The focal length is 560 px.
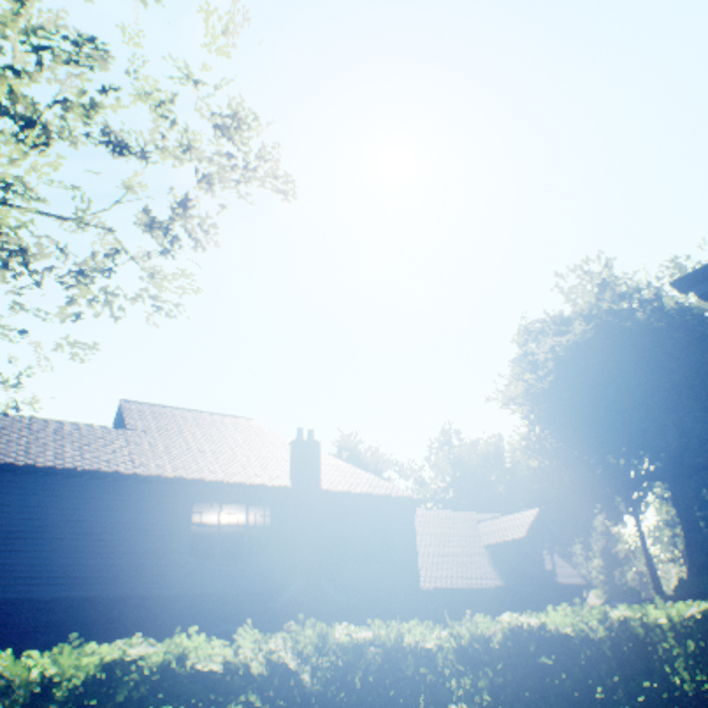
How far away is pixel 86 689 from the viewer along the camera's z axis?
7.24 meters

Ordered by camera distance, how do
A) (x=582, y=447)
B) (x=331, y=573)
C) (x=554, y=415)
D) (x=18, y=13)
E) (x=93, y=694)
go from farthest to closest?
(x=554, y=415)
(x=582, y=447)
(x=331, y=573)
(x=18, y=13)
(x=93, y=694)

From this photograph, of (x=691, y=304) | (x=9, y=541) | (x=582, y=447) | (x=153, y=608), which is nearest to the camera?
(x=9, y=541)

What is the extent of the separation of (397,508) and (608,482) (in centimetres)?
3884

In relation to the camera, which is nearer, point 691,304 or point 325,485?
point 325,485

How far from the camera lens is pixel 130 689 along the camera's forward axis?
24.2 feet

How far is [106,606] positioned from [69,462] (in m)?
4.22

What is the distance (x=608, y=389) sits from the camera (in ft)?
147

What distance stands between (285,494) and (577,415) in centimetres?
4051

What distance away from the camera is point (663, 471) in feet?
170

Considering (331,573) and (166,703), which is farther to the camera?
(331,573)

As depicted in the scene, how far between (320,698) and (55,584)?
34.5 ft

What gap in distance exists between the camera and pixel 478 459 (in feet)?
242

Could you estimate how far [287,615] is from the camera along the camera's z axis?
17.9 meters

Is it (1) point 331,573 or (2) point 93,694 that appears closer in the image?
(2) point 93,694

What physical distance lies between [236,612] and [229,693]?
35.0 feet

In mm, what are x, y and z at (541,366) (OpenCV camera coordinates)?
(18005, 1303, 52252)

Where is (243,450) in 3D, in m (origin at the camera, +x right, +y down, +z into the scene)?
(-4.22, 3.82, 22.19)

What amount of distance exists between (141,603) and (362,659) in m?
9.77

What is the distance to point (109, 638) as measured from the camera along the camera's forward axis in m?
15.8

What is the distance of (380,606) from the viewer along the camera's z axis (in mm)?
20401

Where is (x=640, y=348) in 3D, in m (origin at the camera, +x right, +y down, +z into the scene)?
(22.91, -0.31, 43.28)

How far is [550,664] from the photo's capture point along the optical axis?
1090 centimetres
